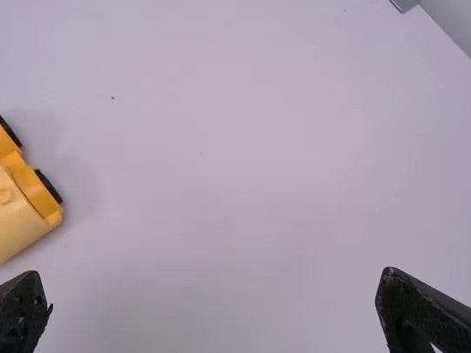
Input: 18 centimetres forward along the gripper axis — would that still leave it short of the pale yellow block? (Y/N)
Output: N.
Input: Estimate the left/right move needed to align the gripper with the pale yellow block. [centimetres] No need to be exact. Write numbers in words.
Output: Eleven centimetres left.
